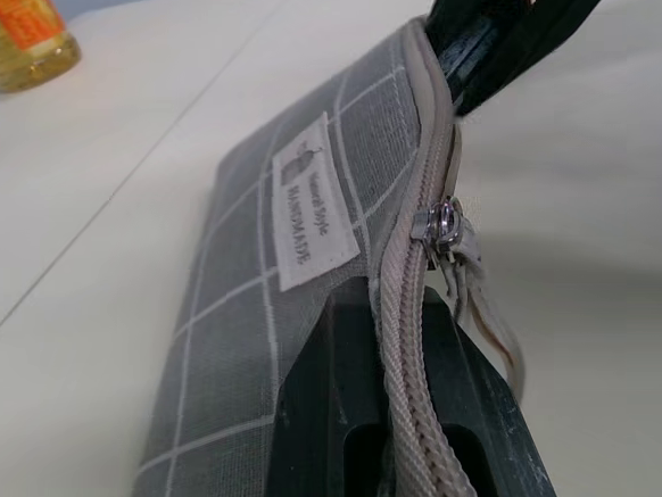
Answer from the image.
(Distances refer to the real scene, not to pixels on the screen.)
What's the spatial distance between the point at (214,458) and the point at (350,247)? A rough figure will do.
0.06 m.
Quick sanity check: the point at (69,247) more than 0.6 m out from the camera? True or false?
False.
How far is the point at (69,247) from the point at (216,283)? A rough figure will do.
0.14 m.
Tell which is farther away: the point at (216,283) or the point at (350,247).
The point at (216,283).
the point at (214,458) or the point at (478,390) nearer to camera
The point at (478,390).
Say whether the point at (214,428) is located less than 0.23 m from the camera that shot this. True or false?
True.
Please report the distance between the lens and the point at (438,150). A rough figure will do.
0.10 m.
